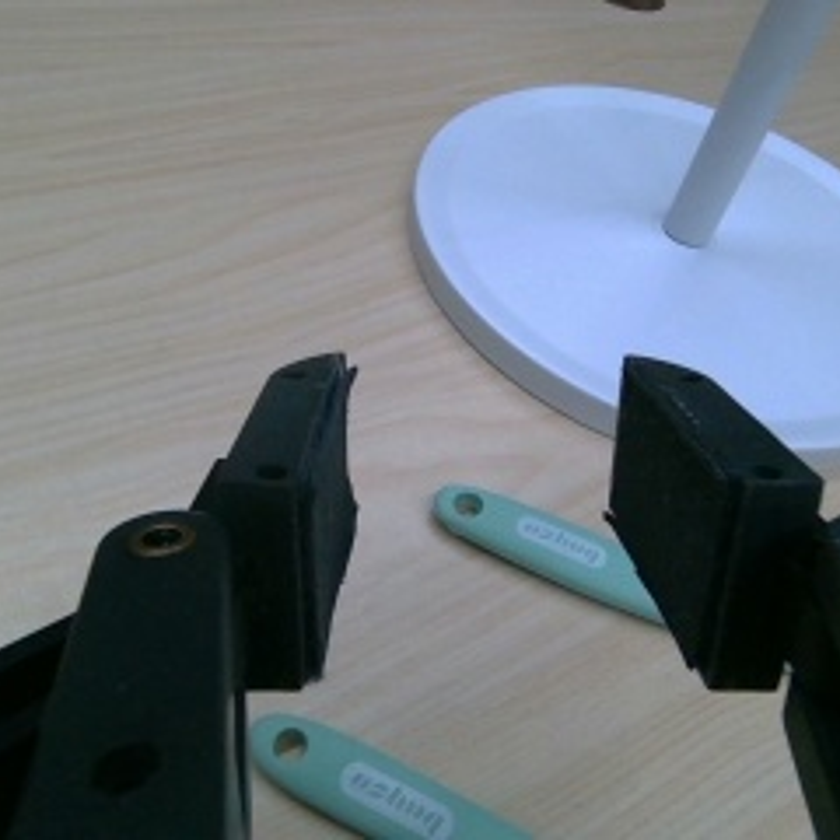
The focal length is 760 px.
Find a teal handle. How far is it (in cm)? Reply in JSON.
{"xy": [523, 533], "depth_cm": 19.7}
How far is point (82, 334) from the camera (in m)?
0.23
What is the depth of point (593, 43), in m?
0.41
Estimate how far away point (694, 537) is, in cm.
8.6
